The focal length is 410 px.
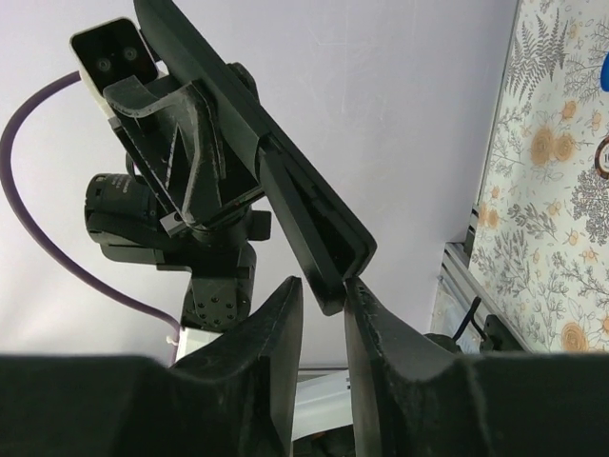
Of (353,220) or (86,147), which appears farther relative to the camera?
(86,147)

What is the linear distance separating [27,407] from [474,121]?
2.400 ft

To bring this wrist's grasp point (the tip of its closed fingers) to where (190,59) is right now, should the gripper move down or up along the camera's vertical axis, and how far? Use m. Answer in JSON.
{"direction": "up", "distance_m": 0.086}

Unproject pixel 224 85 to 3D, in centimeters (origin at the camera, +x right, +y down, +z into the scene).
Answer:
(-3.0, -5.4, 15.8)

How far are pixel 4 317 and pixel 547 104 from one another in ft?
3.182

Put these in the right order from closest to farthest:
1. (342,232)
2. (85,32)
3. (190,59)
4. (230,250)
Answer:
(342,232) → (190,59) → (85,32) → (230,250)

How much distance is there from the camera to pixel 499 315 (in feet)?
1.815

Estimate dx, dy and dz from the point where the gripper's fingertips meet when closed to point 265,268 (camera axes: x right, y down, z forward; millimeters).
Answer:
(-79, 55, 620)

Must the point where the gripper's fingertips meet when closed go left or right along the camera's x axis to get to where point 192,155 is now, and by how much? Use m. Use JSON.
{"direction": "left", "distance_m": 0.062}

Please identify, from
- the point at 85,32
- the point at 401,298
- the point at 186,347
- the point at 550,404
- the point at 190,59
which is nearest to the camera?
the point at 550,404

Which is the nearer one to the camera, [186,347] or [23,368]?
[23,368]

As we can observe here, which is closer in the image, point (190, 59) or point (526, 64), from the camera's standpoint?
point (190, 59)

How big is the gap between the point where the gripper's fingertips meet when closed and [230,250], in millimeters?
202

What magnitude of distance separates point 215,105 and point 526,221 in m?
0.450

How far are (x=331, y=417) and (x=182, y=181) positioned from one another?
1.181 feet

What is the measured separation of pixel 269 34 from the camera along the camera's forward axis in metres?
0.617

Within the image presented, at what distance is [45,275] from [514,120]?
0.820 meters

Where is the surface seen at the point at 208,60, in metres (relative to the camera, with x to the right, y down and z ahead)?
(-0.037, -0.065, 0.161)

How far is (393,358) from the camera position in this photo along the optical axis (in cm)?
7.3

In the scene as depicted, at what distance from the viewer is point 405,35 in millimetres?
618

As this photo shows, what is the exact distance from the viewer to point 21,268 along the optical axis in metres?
0.764

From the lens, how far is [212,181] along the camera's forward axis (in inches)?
8.02

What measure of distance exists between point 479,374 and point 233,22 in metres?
0.668

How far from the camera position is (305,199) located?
14.7 centimetres

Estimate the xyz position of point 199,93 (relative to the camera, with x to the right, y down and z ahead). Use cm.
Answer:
(-4.0, -5.2, 16.1)

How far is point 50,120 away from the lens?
66.0 centimetres

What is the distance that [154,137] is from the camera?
0.773ft
